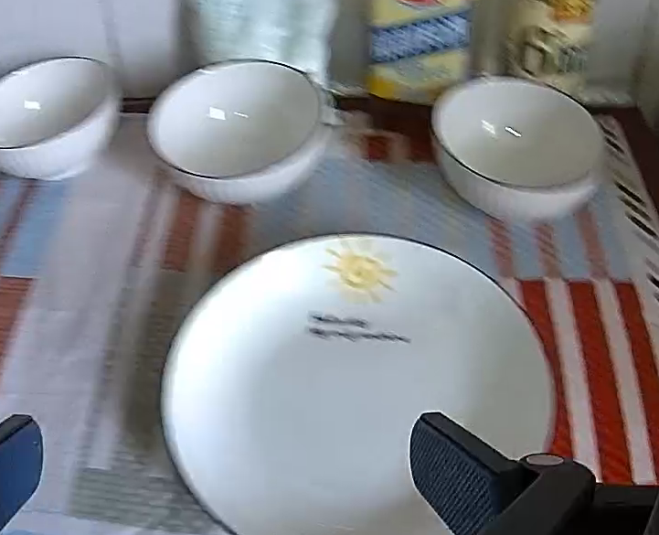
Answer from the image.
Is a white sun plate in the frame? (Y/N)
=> Y.
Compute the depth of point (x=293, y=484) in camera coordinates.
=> 33.4 cm.
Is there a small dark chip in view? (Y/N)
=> N.
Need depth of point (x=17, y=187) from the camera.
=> 48.8 cm.
